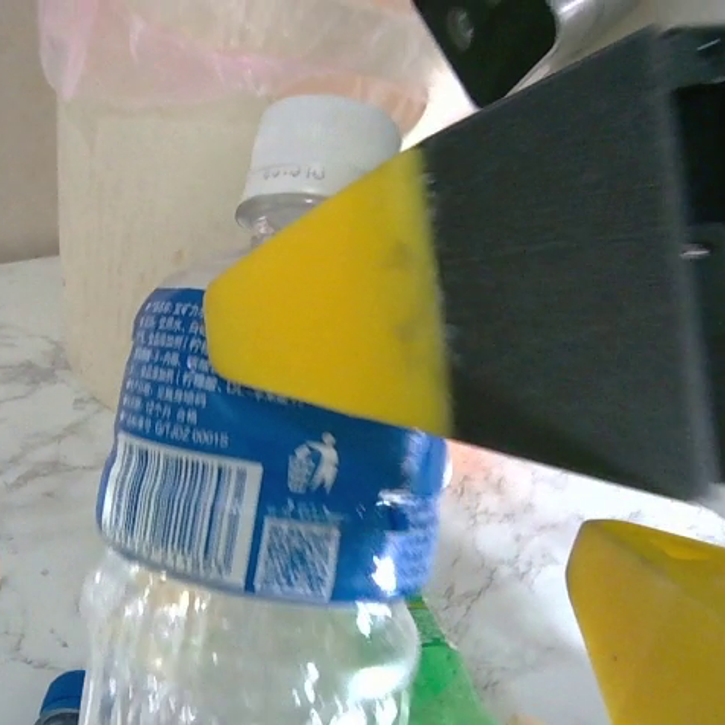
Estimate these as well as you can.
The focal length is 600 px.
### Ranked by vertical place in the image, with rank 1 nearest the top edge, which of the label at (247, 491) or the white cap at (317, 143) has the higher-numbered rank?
the label

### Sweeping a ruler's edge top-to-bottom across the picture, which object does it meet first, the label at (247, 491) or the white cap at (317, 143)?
the white cap

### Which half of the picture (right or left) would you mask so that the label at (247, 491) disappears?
left

